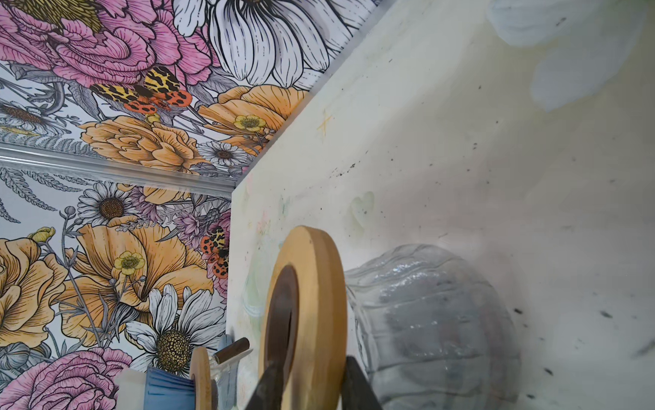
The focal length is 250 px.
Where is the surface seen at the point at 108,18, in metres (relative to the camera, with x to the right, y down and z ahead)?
(-0.256, -0.202, 0.296)

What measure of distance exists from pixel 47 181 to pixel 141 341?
17.33 inches

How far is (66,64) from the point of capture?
352 millimetres

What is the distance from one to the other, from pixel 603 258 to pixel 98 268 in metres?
0.863

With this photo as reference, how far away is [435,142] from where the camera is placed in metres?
0.197

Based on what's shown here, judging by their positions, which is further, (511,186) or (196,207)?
(196,207)

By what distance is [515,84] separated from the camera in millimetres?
159

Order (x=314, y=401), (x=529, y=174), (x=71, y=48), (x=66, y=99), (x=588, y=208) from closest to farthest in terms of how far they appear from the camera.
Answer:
(x=314, y=401) → (x=588, y=208) → (x=529, y=174) → (x=71, y=48) → (x=66, y=99)

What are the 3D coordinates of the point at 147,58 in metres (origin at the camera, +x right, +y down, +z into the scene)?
(-0.251, -0.189, 0.350)

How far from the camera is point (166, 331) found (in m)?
0.645

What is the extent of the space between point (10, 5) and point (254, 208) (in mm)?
401

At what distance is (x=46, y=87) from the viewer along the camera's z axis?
1.285ft

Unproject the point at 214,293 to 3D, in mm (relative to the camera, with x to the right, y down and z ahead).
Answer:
(-349, 254, 732)

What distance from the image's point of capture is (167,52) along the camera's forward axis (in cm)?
34.3

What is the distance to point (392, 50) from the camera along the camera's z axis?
247mm

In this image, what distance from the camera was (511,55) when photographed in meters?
0.163

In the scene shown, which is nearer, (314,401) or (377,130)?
(314,401)

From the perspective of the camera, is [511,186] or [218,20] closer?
[511,186]

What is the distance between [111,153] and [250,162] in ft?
1.094

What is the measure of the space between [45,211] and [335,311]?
0.837 m

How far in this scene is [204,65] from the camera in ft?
1.206

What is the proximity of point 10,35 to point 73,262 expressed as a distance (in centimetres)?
48.1

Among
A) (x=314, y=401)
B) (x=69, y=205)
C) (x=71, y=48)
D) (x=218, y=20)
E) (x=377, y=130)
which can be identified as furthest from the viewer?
(x=69, y=205)
